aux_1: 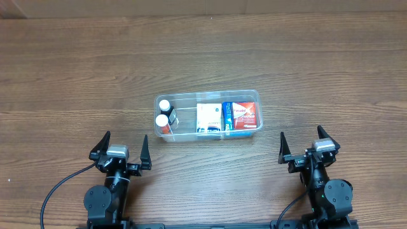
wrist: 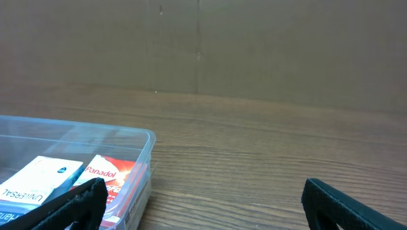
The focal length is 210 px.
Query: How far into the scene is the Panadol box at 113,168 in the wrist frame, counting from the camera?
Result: around 26.1 cm
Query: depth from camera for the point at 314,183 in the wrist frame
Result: around 8.6 cm
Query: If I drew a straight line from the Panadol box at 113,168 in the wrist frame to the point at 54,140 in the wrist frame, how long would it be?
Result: around 11.9 cm
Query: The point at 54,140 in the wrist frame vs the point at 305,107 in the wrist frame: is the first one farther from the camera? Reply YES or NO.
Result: NO
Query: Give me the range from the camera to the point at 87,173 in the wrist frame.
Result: around 24.9 cm
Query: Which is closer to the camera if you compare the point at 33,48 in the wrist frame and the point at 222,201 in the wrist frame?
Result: the point at 222,201 in the wrist frame
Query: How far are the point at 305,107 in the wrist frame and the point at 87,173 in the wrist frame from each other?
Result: around 55.4 cm
